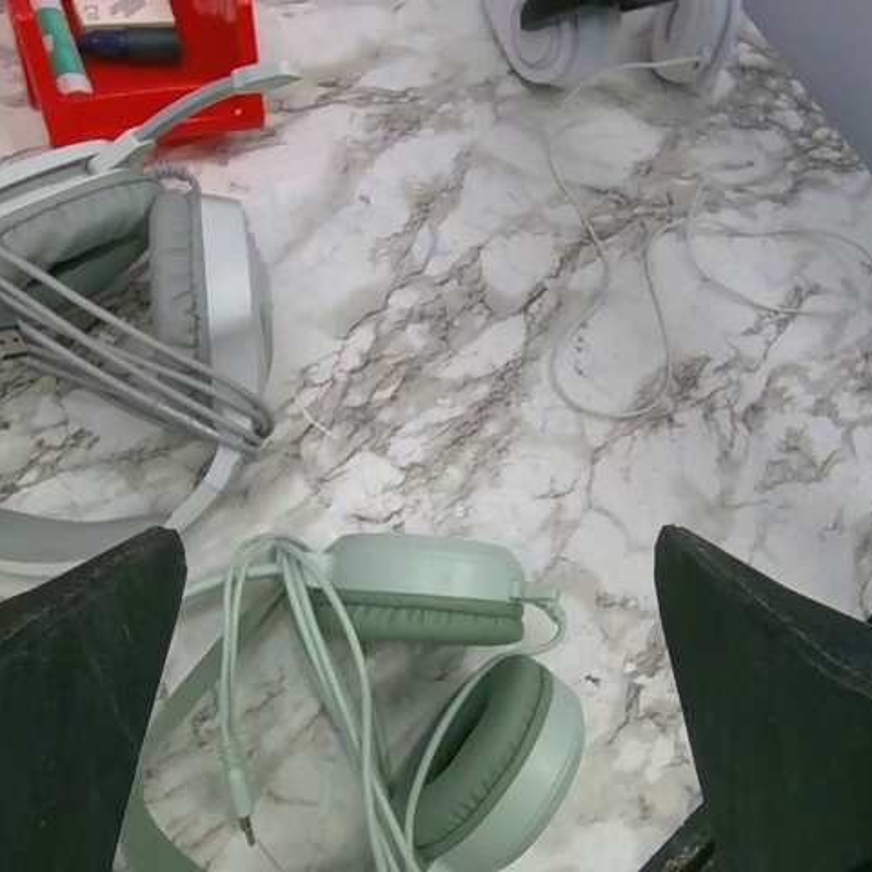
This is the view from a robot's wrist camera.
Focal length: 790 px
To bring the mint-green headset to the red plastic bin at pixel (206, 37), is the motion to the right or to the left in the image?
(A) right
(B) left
(B) left
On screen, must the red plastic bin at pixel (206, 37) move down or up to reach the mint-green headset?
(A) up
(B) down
(B) down
